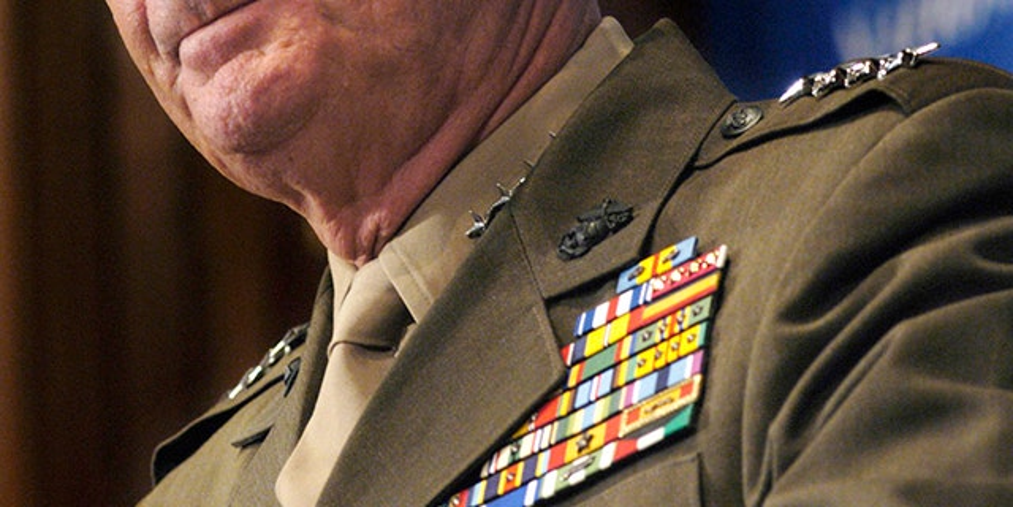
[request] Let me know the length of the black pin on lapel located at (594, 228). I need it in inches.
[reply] 1.3 in
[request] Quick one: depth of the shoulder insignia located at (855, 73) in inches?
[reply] 40.0 in
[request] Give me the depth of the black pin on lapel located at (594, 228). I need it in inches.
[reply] 40.9 in
